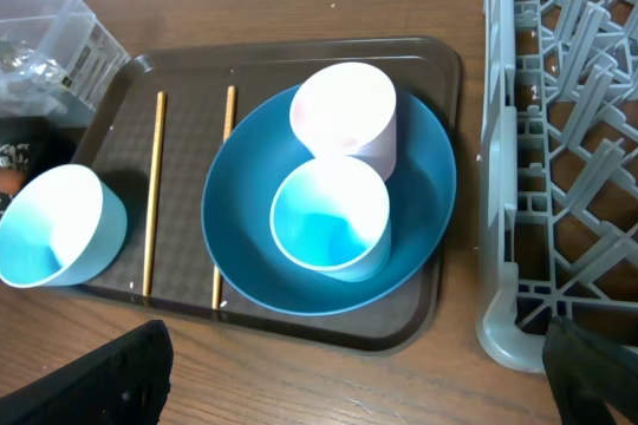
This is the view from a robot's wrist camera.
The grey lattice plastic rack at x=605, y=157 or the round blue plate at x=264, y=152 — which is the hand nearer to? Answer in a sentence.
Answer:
The grey lattice plastic rack is the closer one.
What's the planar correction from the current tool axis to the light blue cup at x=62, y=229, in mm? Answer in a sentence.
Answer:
The alignment correction needed for the light blue cup at x=62, y=229 in gripper coordinates is 299 millimetres to the left and 111 millimetres down.
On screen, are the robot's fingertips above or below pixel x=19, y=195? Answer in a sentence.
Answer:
The robot's fingertips appear below pixel x=19, y=195 in the image.
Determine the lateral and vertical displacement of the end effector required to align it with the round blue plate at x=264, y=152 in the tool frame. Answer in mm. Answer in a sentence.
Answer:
It's 78 millimetres to the left and 25 millimetres down in the gripper's frame.
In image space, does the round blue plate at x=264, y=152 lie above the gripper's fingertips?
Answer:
Yes.
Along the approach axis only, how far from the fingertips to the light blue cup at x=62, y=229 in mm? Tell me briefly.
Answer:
Looks like 276 millimetres.
